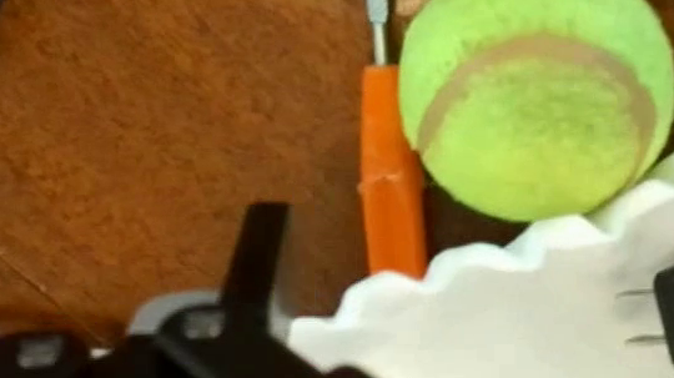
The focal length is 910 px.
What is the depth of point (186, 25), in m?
0.26
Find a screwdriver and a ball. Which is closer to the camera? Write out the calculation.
Screwdriver: pixel (390, 167), depth ≈ 24.4 cm
Ball: pixel (534, 61), depth ≈ 18.8 cm
Comparison: 18.8 < 24.4
Closer to the camera: ball
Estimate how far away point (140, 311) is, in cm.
28.2
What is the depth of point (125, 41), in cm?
26.2
